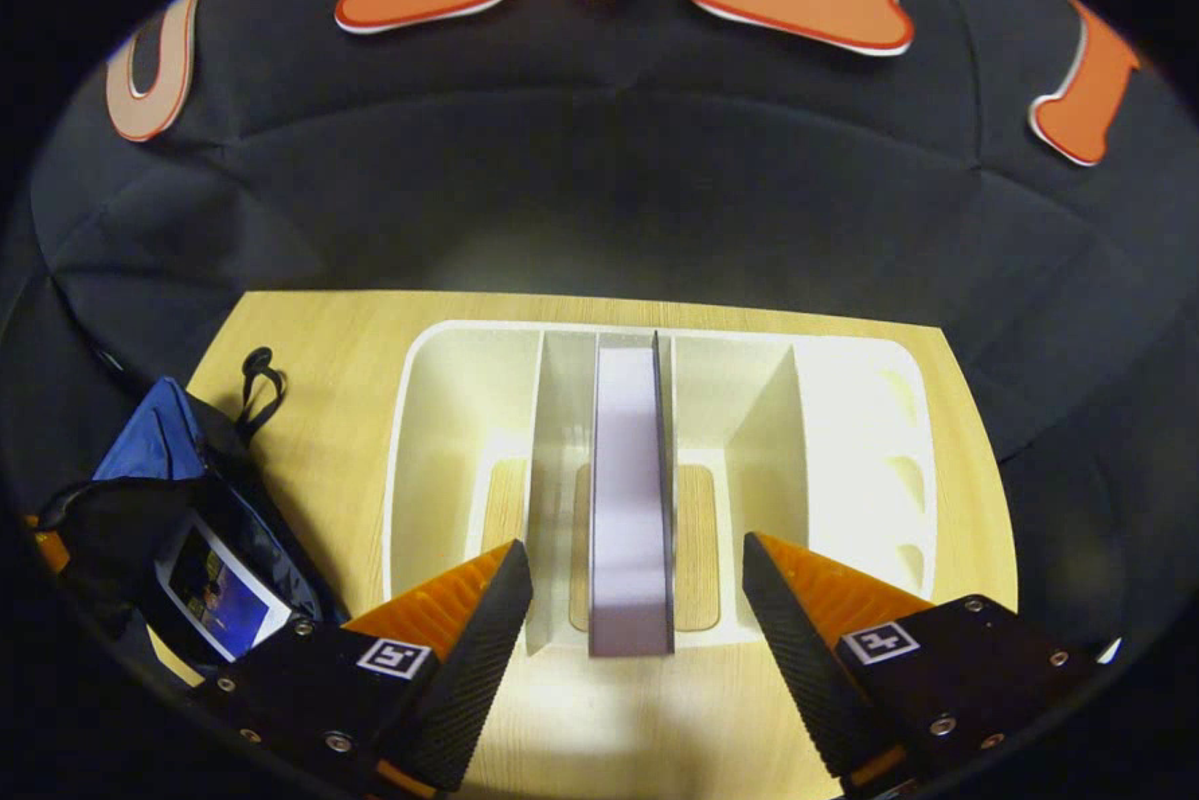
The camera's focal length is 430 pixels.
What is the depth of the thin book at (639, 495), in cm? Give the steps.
Physical size ~ 3.2 cm
Edges: (590, 495), (672, 495)
Size in pixels = 672 - 590 = 82 px
Depth = focal length * physical size / size in pixels = 430 * 3.2 / 82 = 16.8 cm
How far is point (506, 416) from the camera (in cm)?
36.4
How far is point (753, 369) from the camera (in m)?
0.297
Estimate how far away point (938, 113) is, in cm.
20.4
